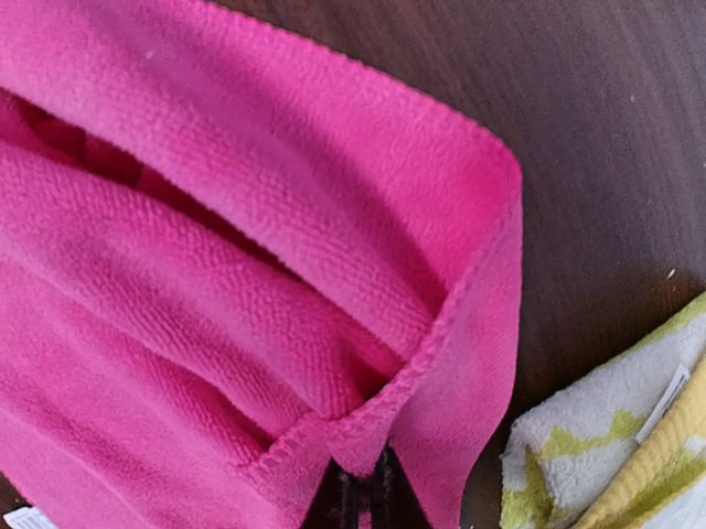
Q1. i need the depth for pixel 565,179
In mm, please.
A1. The depth is 95mm.

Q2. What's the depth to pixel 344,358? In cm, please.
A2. 8.2cm.

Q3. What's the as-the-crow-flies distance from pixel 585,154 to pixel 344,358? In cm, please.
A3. roughly 9.0cm

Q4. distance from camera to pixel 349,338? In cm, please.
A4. Roughly 8.3cm from the viewpoint.

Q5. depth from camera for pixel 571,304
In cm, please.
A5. Maybe 10.7cm.

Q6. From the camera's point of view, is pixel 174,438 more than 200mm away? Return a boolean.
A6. false

